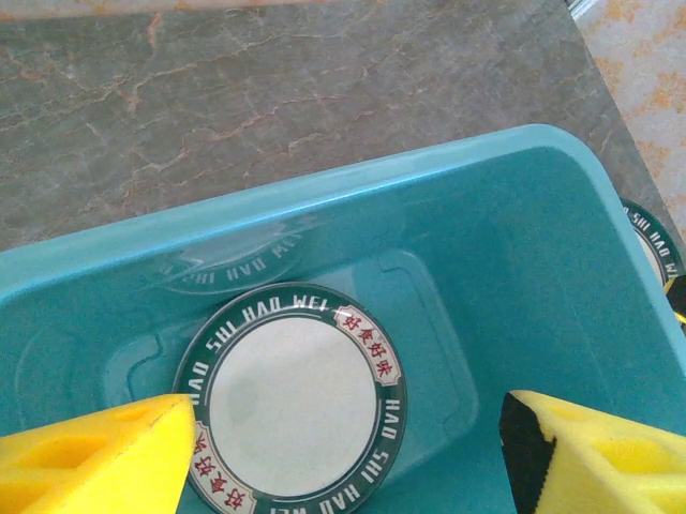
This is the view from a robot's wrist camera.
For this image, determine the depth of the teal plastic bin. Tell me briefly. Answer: Around 32 cm.
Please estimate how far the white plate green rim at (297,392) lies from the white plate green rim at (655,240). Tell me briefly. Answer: Looks like 49 cm.
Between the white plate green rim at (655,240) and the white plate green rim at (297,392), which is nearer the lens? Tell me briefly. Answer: The white plate green rim at (297,392).
